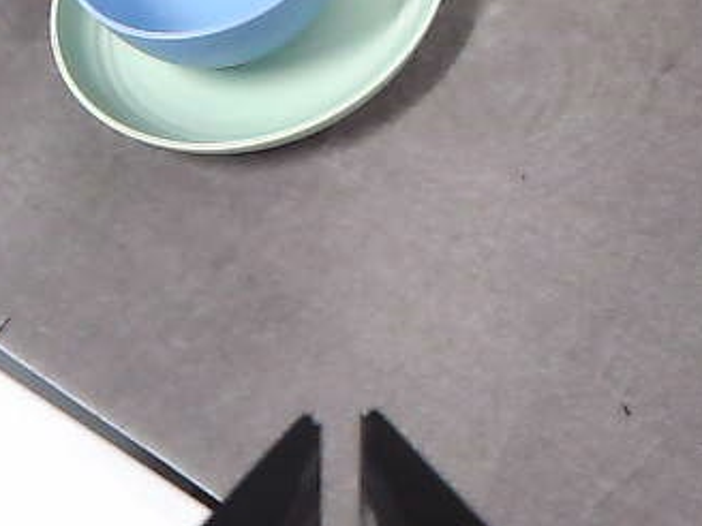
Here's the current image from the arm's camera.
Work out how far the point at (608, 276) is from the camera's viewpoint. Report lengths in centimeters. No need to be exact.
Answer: approx. 39cm
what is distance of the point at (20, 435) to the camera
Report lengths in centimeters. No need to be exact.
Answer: approx. 41cm
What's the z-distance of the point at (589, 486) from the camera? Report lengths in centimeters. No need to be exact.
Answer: approx. 35cm
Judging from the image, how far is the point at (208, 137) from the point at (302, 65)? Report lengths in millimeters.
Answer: approx. 56mm
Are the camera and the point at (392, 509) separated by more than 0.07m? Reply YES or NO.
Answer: YES
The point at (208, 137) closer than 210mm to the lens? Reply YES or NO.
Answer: NO
